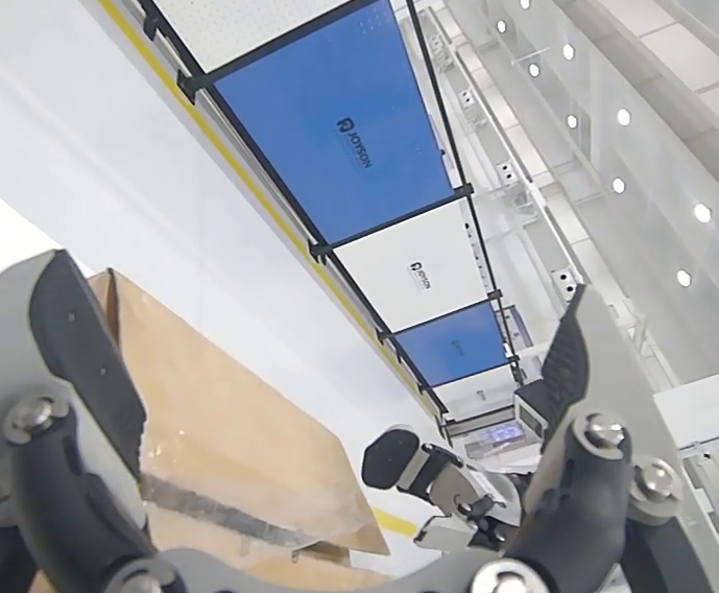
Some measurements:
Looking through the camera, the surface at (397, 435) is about 0.44 m away.
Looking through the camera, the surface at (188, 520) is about 0.22 m away.
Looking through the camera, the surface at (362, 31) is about 2.32 m away.
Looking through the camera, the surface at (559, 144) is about 9.81 m away.
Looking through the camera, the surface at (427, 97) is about 2.79 m away.
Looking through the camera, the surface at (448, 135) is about 2.98 m away.
